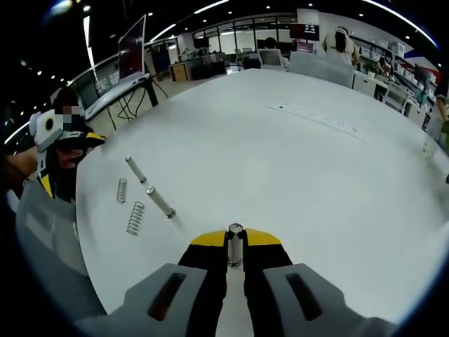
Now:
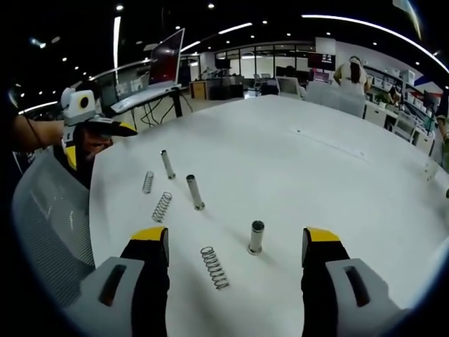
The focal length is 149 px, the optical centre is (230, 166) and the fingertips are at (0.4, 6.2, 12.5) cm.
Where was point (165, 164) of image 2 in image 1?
[134, 170]
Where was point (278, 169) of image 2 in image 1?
[259, 157]
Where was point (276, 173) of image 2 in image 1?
[255, 163]
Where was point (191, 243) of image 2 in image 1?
[164, 255]
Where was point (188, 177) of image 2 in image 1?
[150, 189]
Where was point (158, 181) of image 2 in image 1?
[131, 188]
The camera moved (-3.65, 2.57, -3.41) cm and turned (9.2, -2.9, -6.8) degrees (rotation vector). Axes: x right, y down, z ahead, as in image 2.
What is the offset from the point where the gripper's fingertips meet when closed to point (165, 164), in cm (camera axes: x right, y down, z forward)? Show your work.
Match in image 1: (134, 170)
Lens distortion: too large to triangulate
Estimated depth ≈ 25.7 cm
Right of the camera ≈ -11.9 cm
Down from the camera ≈ -0.3 cm
From the fingertips = (right, down, depth) - fingertips = (-11.9, -0.3, 25.7) - (0.4, 6.2, 12.5) = (-12.3, -6.5, 13.2) cm
Between the fingers? no
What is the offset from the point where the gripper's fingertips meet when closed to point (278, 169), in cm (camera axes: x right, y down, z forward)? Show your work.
Match in image 1: (259, 157)
Lens distortion: small
Without the rotation = (259, 157) rotated by (-9.2, 2.9, 6.8) degrees = (267, 185)
Parallax in y = 185 - 169 = 16 px
Pixels from centre = 185 - 166 = 19 px
Depth = (focal length * move down - pixels from centre * move ahead) / parallax = (149 * 2.57 - 19 * (-3.41)) / 16 = (382.93 - (-64.79)) / 16 = 447.72 / 16 = 28.0 cm
Right of the camera ≈ 9.4 cm
Down from the camera ≈ 0.6 cm
From the fingertips = (right, down, depth) - fingertips = (9.4, 0.6, 28.0) - (0.4, 6.2, 12.5) = (9.0, -5.6, 15.5) cm
Between the fingers? no
